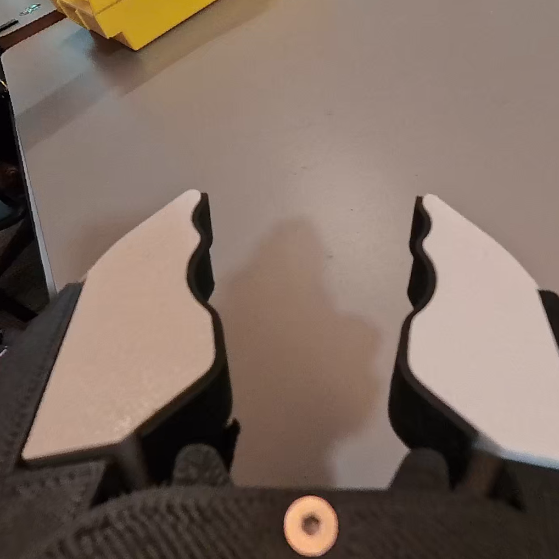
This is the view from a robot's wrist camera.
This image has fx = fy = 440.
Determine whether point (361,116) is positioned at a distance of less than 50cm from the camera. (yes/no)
Yes.
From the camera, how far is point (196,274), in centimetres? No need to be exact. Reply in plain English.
In this image, the depth of point (196,274) is roughly 10cm.
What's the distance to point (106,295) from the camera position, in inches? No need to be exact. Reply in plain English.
The z-distance from the camera to point (106,295) is 4in.
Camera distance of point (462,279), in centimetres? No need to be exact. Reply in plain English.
Seen from the camera, point (462,279) lies at a depth of 9cm.
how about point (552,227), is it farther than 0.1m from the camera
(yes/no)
Yes.
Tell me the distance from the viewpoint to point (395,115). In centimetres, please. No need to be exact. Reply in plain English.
Point (395,115) lies at roughly 26cm from the camera.
